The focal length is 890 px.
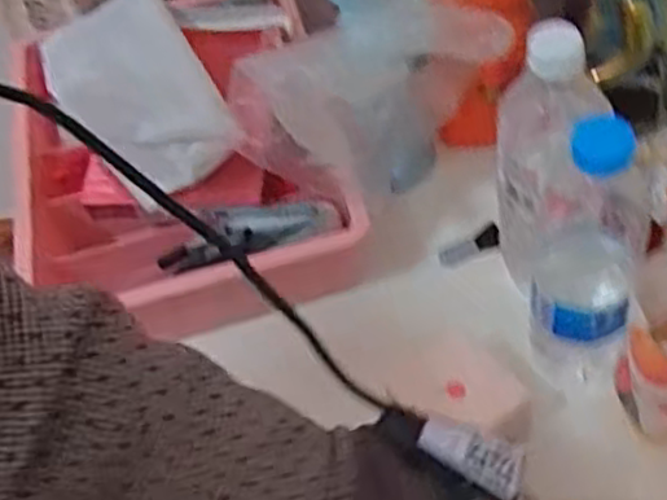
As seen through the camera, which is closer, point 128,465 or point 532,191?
point 128,465

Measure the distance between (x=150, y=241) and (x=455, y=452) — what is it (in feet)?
1.082

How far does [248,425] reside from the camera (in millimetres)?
371

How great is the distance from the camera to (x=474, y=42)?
1.784 feet

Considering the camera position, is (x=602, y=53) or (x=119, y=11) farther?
(x=119, y=11)

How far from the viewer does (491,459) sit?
0.411 meters

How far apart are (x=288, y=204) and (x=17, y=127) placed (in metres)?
0.264

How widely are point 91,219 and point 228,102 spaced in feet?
0.424

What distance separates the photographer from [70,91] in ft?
2.242

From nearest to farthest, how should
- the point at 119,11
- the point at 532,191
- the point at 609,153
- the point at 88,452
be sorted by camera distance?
1. the point at 88,452
2. the point at 609,153
3. the point at 532,191
4. the point at 119,11

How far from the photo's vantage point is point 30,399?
318 millimetres

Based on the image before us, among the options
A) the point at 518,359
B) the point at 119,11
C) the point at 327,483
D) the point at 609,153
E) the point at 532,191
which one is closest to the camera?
the point at 327,483

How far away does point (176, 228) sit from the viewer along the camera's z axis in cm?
64.8

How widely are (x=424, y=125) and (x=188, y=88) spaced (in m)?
0.169

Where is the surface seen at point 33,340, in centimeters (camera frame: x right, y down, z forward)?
(-10.3, 3.1, 32.5)

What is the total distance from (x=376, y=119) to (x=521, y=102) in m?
0.118

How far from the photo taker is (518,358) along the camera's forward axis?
607 millimetres

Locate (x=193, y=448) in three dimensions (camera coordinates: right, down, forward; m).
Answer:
(-0.053, 0.076, 0.356)

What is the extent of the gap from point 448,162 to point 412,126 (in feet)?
0.377

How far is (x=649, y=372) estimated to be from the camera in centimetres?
49.5

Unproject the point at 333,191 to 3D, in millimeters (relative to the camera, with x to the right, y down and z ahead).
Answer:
(1, -41, 622)

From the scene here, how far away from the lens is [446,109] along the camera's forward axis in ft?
2.012

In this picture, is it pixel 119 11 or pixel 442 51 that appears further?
pixel 119 11
